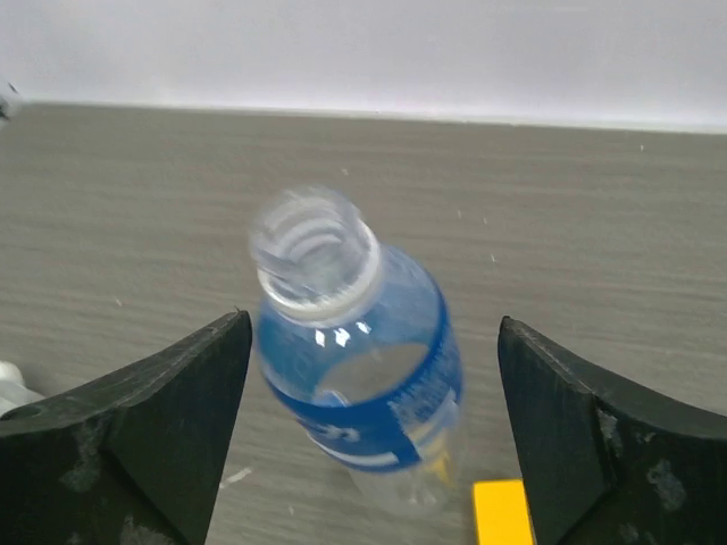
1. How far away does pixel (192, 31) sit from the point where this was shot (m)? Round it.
approx. 0.46 m
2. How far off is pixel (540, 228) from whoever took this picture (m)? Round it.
approx. 0.36 m
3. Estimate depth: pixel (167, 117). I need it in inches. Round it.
approx. 20 in
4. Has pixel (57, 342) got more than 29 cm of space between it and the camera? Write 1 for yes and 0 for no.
1
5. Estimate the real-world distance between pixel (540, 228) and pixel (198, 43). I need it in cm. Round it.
approx. 36 cm
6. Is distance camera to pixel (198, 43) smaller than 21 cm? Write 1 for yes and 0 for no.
0
